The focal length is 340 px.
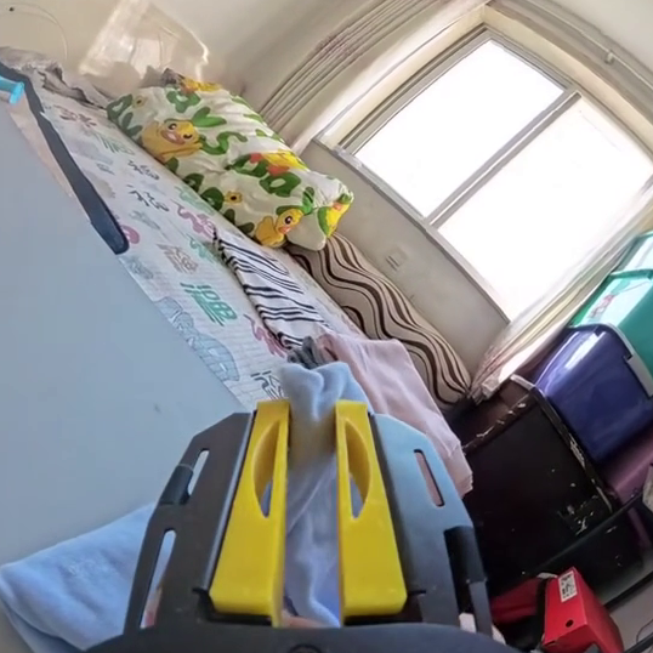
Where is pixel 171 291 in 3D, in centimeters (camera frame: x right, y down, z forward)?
(-23.0, -5.8, 48.1)

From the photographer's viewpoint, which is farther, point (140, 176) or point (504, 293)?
point (504, 293)

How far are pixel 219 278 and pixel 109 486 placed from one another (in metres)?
0.514

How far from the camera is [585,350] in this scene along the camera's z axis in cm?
98.4

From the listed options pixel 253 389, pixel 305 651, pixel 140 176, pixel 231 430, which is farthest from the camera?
pixel 140 176

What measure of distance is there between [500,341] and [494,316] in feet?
0.540

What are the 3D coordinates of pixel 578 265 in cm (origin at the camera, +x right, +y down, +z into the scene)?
(114.8, -33.0, 132.6)

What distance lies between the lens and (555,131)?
1.636 m

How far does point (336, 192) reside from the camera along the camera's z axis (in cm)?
136.7

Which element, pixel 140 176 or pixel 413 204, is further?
pixel 413 204

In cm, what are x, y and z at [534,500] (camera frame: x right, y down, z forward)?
(71.4, 54.9, 91.5)

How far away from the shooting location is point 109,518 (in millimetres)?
162

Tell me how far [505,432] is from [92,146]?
59.54 inches

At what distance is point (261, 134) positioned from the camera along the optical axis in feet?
4.383

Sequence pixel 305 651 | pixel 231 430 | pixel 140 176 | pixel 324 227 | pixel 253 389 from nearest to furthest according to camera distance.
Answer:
pixel 305 651, pixel 231 430, pixel 253 389, pixel 140 176, pixel 324 227

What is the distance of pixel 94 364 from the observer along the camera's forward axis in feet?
0.835

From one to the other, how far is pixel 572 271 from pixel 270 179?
4.422 ft

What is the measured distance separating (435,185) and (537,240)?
0.652 metres

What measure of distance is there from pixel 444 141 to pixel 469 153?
16.3cm

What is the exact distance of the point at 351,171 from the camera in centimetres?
181.0

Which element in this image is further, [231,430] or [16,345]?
[16,345]

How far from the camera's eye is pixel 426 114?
1.897m

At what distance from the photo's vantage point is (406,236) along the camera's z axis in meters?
1.736
